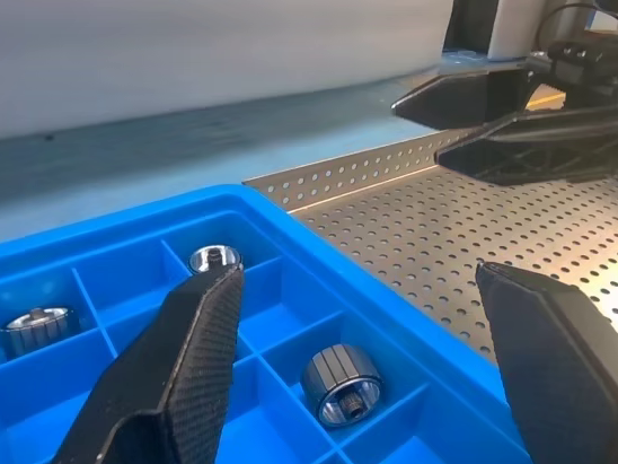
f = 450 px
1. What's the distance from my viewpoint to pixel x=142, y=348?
7.0 cm.
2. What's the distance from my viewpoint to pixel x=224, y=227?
29.6 cm.
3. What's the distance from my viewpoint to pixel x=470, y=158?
16.9 cm.
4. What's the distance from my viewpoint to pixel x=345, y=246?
34.5 cm.
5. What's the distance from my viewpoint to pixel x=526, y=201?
41.7 cm.
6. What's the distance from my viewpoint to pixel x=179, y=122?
55.1 cm.
